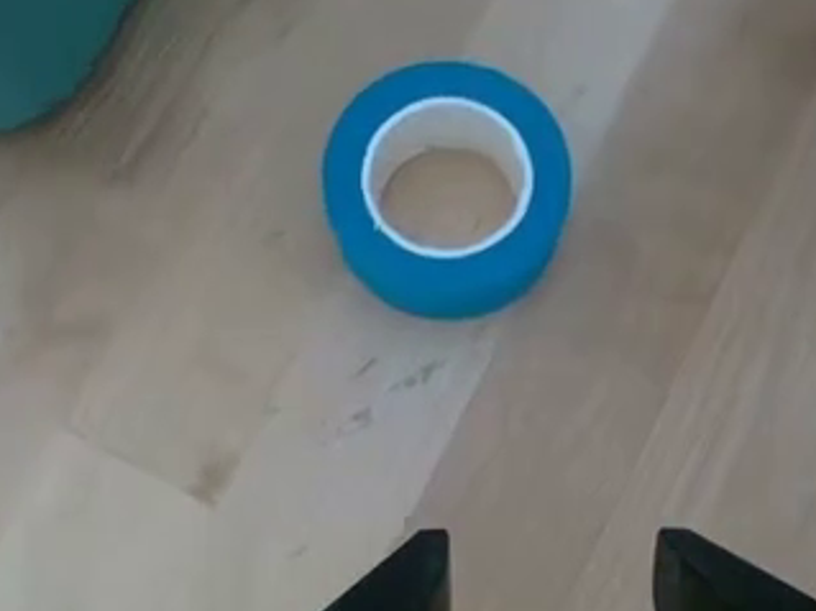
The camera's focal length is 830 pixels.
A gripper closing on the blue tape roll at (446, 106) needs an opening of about 6 cm.
